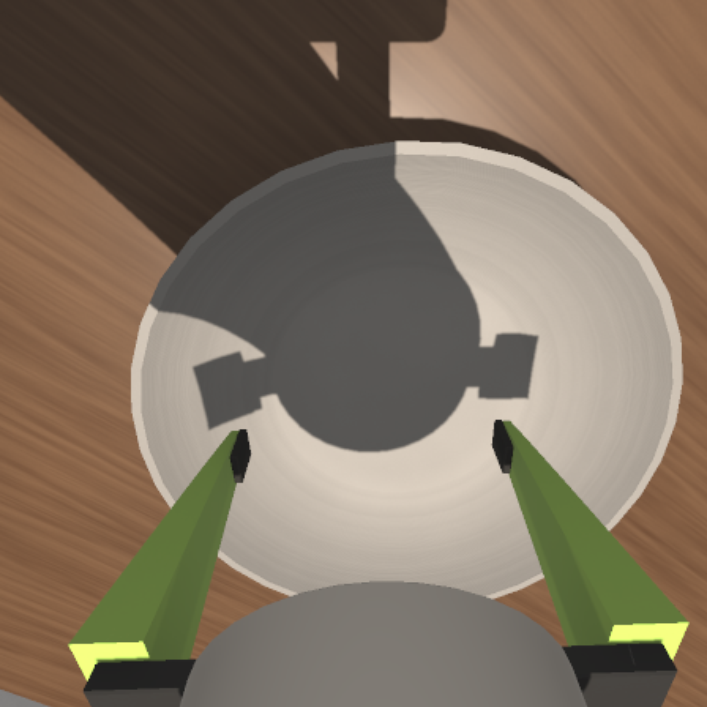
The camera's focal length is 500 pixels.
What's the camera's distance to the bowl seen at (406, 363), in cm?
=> 18.3 centimeters.
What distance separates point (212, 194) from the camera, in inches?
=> 6.4 inches.
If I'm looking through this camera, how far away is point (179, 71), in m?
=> 0.149 meters.
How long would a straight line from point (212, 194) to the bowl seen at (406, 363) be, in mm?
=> 87 millimeters.
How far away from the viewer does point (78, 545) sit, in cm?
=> 22.9 centimeters.
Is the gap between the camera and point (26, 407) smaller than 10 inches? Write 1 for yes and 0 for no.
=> 1
